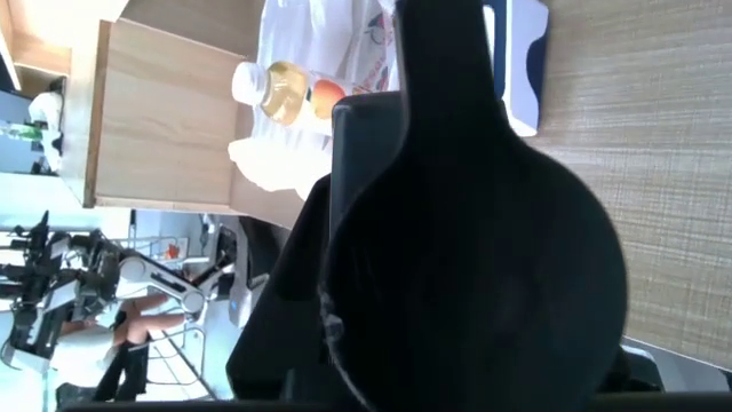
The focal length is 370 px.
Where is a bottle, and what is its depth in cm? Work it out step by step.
Location: (295, 93)
Endpoints: (286, 125), (304, 70)
Size in pixels = sqrt((304 - 286)**2 + (125 - 70)**2) = 58 px
Real size ~ 6.2 cm
Distance from the camera = focal length * real size / size in pixels = 370 * 6.2 / 58 = 39.6 cm
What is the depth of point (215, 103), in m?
0.770
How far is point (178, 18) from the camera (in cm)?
68.4
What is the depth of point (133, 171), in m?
0.700
